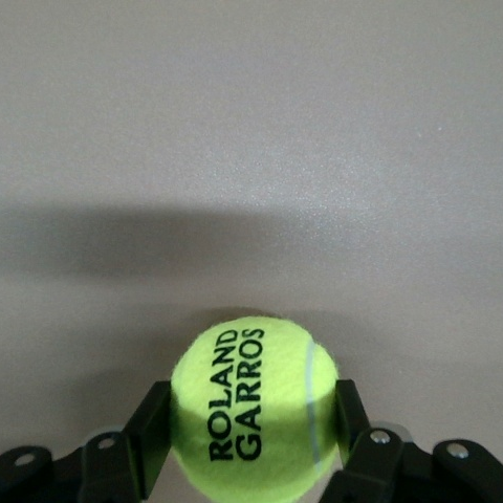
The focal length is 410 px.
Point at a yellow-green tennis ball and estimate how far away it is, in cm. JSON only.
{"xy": [254, 435], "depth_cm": 12.4}
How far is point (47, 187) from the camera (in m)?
0.168
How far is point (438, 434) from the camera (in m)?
0.195
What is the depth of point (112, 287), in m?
0.174
